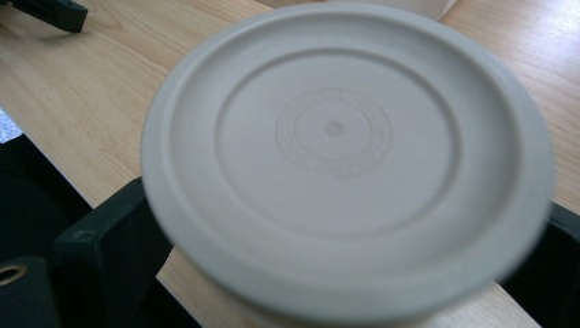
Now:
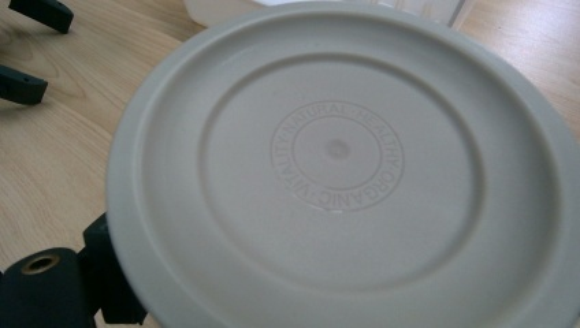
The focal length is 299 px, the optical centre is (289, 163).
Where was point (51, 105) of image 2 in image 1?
[90, 34]
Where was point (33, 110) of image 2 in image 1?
[74, 37]
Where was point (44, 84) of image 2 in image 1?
[84, 10]
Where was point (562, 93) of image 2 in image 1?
out of view
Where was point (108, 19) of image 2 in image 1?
out of view
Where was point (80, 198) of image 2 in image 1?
[116, 106]
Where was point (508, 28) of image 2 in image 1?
out of view
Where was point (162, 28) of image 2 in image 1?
out of view
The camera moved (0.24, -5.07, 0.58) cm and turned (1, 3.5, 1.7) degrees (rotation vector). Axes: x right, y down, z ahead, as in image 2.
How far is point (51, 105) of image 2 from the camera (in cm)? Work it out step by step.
Same point in image 1: (90, 34)
Lens distortion: small
Without the rotation = (90, 34) rotated by (-1, -3.5, -1.7) degrees = (60, 41)
Disparity in y = 41 - 105 = -64 px
Pixels from centre = 41 - 163 = -122 px
Depth = (focal length * move down - pixels from centre * move ahead) / disparity = (299 * (-5.07) - (-122) * 0.58) / (-64) = (-1515.93 - (-70.76)) / (-64) = -1445.17 / (-64) = 22.6 cm
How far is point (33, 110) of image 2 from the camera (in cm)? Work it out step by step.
Same point in image 1: (74, 37)
Lens distortion: small
Without the rotation = (74, 37) rotated by (-1, -3.5, -1.7) degrees = (43, 44)
Disparity in y = 44 - 110 = -66 px
Pixels from centre = 44 - 163 = -119 px
Depth = (focal length * move down - pixels from centre * move ahead) / disparity = (299 * (-5.07) - (-119) * 0.58) / (-66) = (-1515.93 - (-69.02)) / (-66) = -1446.91 / (-66) = 21.9 cm
